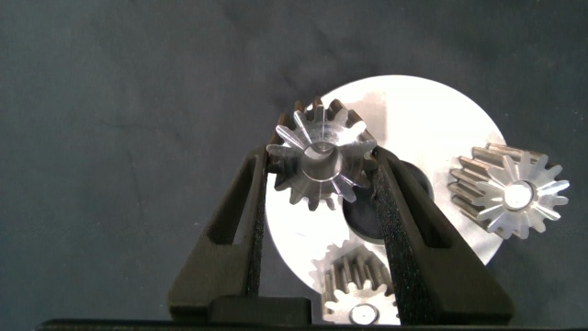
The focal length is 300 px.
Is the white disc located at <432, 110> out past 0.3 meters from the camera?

No

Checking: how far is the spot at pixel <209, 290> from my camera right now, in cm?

Somewhere near 6.6 centimeters.

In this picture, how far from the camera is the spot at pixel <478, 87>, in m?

That's 0.158 meters.

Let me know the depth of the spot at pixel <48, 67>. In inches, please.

Close to 6.6 inches.

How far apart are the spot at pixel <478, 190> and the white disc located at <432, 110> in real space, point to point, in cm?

Roughly 4.6 centimeters.

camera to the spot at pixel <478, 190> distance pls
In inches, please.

The spot at pixel <478, 190> sits about 5.5 inches away.

